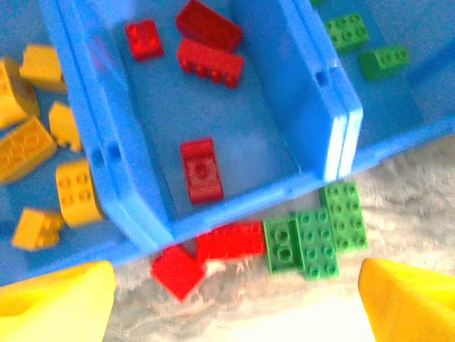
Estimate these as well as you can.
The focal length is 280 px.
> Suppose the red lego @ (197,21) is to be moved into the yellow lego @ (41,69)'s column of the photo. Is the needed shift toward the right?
no
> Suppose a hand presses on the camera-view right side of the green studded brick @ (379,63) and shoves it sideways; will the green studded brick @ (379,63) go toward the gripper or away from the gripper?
toward the gripper
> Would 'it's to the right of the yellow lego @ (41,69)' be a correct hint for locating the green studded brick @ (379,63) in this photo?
yes
